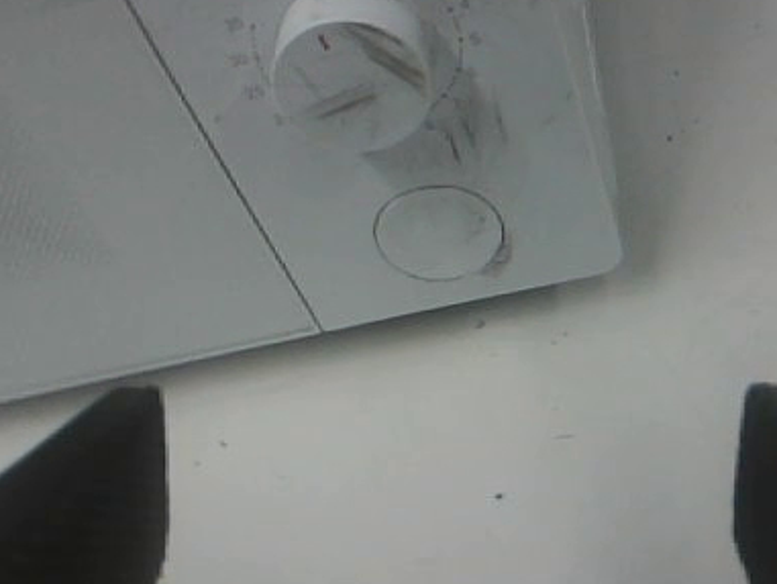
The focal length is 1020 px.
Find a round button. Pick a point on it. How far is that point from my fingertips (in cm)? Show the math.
Where the fingertips would meet: pixel (454, 455), depth ~ 12.0 cm
Round button: pixel (439, 231), depth ~ 27.8 cm
Ahead = object depth - fingertip depth = 27.8 - 12.0 = 15.8 cm
Right of the fingertips ~ -0.4 cm
Down from the fingertips ~ -2.0 cm
Straight-line distance = sqrt(ahead**2 + right**2 + down**2) = sqrt(15.8**2 + (-0.4)**2 + (-2.0)**2) = 15.9 cm
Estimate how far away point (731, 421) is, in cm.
26.3
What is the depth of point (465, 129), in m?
0.255
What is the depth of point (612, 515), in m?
0.254
